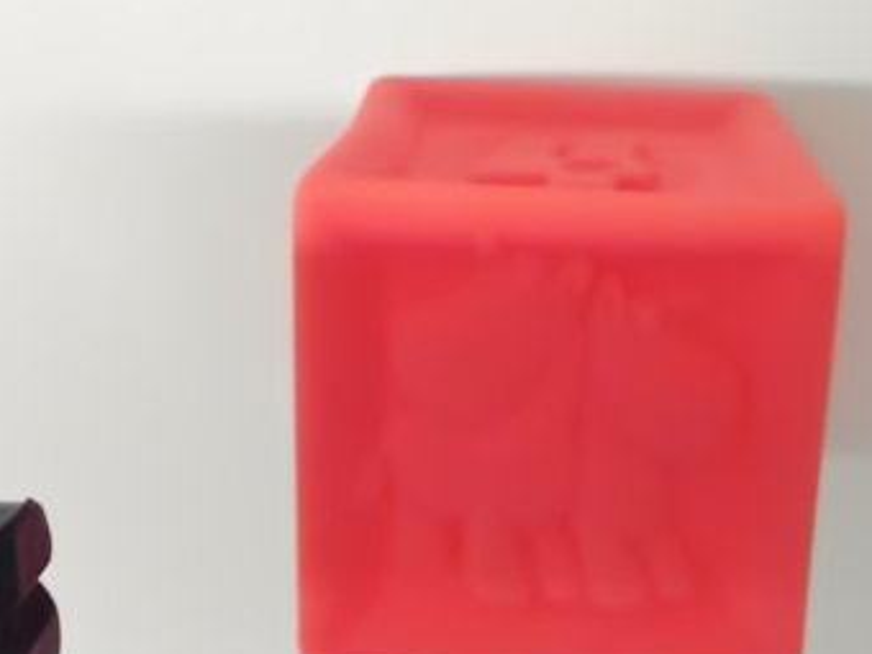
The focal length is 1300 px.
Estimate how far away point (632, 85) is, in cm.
17.1
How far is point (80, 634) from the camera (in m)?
0.195
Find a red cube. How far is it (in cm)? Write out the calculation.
Location: (568, 288)
Opposite edges: (301, 369), (826, 386)
Size in pixels = √((826 − 301)² + (386 − 369)²) = 525 px
Physical size ≈ 5.2 cm
Distance = focal length × physical size / size in pixels = 1300 × 5.2 / 525 = 12.9 cm
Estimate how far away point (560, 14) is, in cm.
16.8
